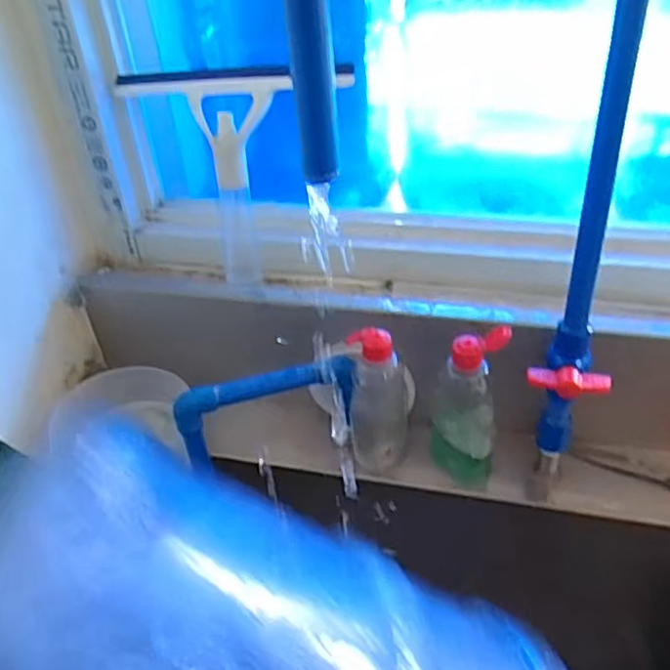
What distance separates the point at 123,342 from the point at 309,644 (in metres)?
0.55

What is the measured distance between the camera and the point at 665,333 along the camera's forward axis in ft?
1.93

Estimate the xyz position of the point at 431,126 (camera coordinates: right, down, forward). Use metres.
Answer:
(0.313, -0.678, 2.133)

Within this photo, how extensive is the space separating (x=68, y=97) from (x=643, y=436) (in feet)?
2.24

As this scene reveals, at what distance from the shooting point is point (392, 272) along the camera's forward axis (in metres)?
0.73

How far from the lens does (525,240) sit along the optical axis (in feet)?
2.23

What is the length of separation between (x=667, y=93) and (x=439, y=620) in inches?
96.97

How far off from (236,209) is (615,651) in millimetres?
765

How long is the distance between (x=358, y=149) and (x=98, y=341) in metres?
0.45

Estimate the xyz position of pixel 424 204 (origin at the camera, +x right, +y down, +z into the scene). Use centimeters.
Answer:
(11.4, -16.6, 83.8)

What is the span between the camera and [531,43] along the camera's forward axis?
192.1 centimetres

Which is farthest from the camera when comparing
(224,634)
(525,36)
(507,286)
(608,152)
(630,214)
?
(525,36)

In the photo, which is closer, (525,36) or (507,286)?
(507,286)

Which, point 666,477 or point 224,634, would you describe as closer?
point 224,634

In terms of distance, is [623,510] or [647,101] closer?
[623,510]

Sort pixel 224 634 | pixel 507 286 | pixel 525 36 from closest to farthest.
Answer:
pixel 224 634
pixel 507 286
pixel 525 36

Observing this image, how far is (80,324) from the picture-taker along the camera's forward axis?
0.77 m

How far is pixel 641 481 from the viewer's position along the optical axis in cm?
64.2

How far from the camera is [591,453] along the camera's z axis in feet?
2.21

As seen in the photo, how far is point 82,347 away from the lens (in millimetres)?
779

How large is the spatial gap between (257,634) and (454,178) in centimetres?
78.8

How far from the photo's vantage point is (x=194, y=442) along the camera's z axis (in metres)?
0.64

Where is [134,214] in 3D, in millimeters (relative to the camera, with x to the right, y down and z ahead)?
(-233, -140, 761)
